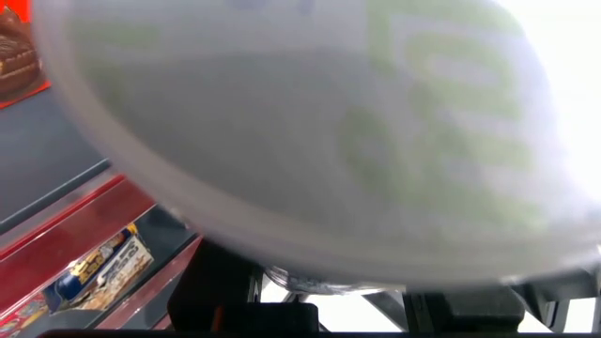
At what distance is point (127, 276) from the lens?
0.46m

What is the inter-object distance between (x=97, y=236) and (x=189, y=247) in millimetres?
382

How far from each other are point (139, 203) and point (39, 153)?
0.208 feet

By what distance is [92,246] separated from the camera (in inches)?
7.90

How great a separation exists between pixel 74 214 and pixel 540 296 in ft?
1.40

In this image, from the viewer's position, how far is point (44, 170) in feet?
0.59

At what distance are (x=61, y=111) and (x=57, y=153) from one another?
0.03 metres

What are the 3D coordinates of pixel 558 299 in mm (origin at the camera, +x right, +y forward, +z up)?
(268, 318, -138)

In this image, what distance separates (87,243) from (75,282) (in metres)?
0.22

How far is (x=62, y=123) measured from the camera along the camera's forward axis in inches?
7.72

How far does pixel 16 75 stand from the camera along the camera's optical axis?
0.18 metres

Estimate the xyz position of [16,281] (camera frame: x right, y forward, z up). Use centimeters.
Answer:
(-15.8, 17.1, -6.4)

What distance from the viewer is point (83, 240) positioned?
7.61 inches

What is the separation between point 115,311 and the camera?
1.572 feet

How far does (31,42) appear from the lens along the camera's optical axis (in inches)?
6.99

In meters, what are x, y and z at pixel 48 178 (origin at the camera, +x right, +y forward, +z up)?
(-0.147, 0.181, -0.008)

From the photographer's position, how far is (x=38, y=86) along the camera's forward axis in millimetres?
197

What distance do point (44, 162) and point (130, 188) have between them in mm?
48
